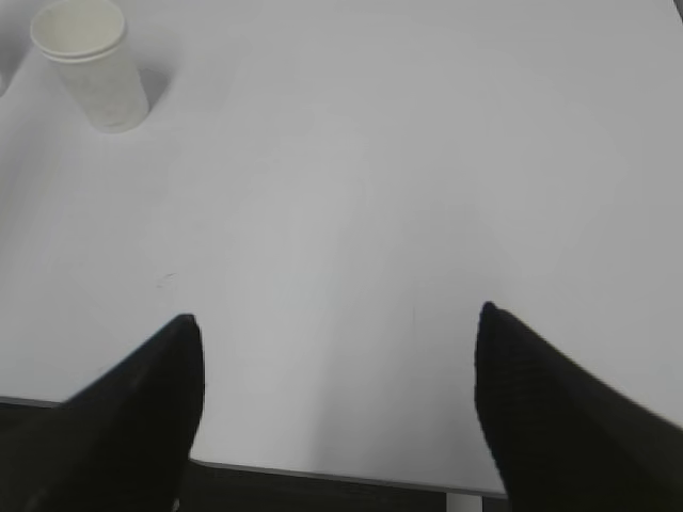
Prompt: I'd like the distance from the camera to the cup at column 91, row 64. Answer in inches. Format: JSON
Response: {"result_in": 15.6}

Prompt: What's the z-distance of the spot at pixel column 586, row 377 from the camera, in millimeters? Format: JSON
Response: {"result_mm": 89}

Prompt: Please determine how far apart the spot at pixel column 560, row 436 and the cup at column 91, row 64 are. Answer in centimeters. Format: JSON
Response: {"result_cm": 42.0}

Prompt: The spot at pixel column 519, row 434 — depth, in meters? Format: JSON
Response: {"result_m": 0.097}

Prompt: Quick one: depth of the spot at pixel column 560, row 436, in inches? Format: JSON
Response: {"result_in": 3.2}

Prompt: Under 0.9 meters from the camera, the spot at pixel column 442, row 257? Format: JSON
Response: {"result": true}

